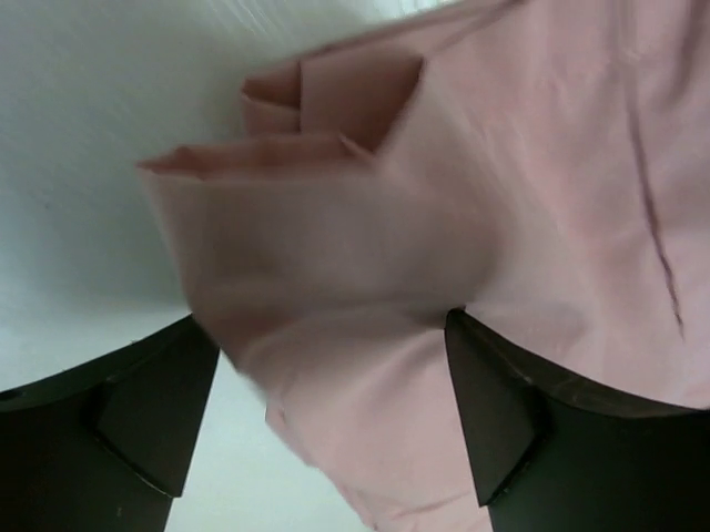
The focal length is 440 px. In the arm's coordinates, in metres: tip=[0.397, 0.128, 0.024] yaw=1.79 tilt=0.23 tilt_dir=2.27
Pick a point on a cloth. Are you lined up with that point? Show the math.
Cloth: pixel (444, 221)
Spot straight below the gripper: (330, 319)
Offset right in the picture ≈ 0.032 m
Offset up in the picture ≈ 0.043 m
Picture right, in the arm's axes = (cos(yaw), sin(yaw)) = (cos(1.79), sin(1.79)) = (-0.217, 0.976)
Picture up, in the arm's axes = (-sin(yaw), cos(yaw)) = (-0.976, -0.217)
Move = offset right * picture right + offset up * picture up = 0.032 * (-0.217, 0.976) + 0.043 * (-0.976, -0.217) = (-0.049, 0.022) m
Target = tip + move = (0.397, 0.128) + (-0.049, 0.022) = (0.348, 0.150) m
Length of the move = sqrt((-0.049)^2 + 0.022^2) = 0.054 m
Lined up (within 0.02 m)? 0.054 >= 0.02, so no
